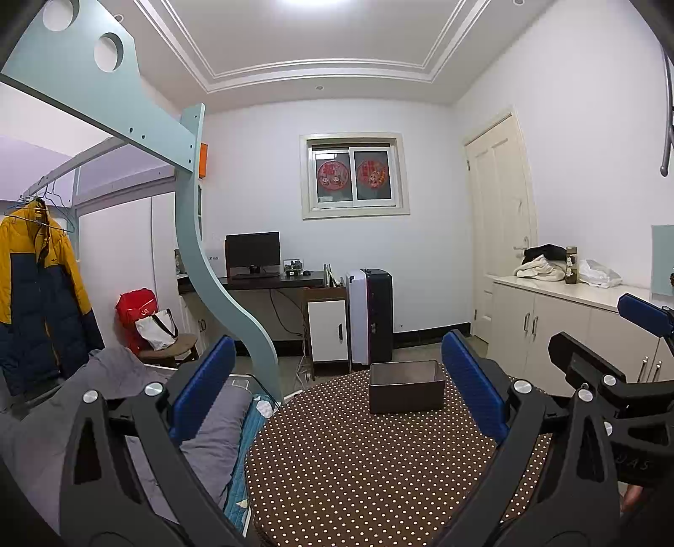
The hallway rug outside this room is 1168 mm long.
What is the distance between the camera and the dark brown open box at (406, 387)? 41.5 cm
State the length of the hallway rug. 1168 mm
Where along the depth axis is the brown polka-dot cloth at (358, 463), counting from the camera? 29.7 cm
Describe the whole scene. A small white-walled room is seen past black gripper arms with blue pads. In front is a table with a dotted cover, with a bed and a hanging yellow and navy jacket to the left and white cabinets to the right. A desk, a window with red decorations and a closed door are at the back.
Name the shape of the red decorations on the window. Round
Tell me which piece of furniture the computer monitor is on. The monitor is on the dark desk against the back wall.
